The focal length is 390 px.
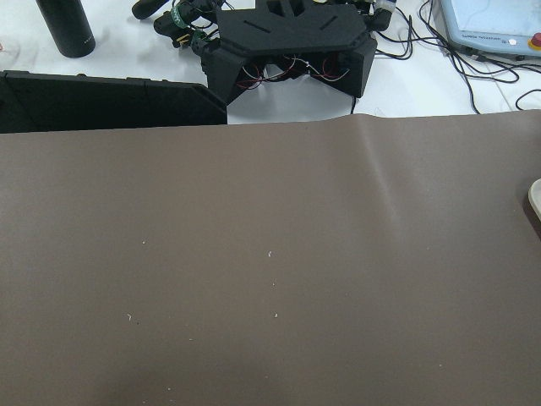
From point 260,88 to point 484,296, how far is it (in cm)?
51.1

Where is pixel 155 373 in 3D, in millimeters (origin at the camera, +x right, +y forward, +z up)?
(-113, 385, -165)

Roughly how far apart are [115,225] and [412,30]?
75.2 cm

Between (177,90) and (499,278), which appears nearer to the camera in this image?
(499,278)

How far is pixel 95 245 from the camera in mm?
451

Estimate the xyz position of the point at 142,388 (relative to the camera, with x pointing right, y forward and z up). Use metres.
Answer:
(-0.124, 0.378, -0.177)

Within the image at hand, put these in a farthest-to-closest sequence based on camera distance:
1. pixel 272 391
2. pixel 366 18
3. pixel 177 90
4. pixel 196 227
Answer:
pixel 366 18, pixel 177 90, pixel 196 227, pixel 272 391

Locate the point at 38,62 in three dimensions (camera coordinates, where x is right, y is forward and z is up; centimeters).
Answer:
(-44.1, 74.3, 27.2)

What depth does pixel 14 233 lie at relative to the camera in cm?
45.3

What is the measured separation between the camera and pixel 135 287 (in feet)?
1.41

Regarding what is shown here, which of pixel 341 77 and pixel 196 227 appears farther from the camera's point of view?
pixel 341 77

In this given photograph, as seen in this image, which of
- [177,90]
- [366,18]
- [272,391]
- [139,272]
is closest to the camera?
[272,391]

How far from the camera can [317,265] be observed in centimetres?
45.3

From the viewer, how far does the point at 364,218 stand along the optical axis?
0.49m

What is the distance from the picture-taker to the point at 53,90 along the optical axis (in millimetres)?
530

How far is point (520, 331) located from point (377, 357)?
165 mm

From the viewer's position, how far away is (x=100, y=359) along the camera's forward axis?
389 mm

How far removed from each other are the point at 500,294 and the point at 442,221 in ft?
0.34

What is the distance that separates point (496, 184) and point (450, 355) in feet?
0.81

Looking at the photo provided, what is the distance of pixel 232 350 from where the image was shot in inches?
15.77

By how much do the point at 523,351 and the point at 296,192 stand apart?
1.000ft

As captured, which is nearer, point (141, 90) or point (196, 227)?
point (196, 227)

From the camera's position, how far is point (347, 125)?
1.840 feet
